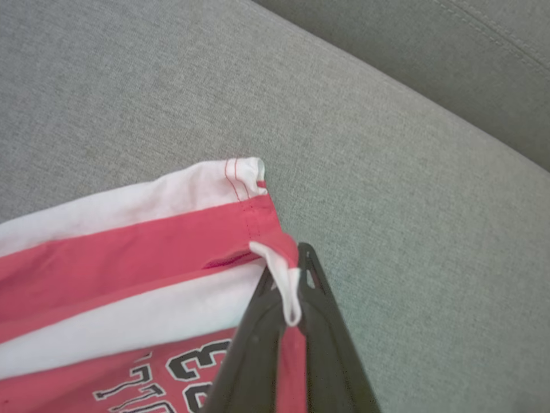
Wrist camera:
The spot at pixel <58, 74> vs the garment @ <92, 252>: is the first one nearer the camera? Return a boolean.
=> false
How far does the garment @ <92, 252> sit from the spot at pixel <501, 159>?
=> I get 255 mm.
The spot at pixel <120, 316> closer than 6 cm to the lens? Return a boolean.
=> false
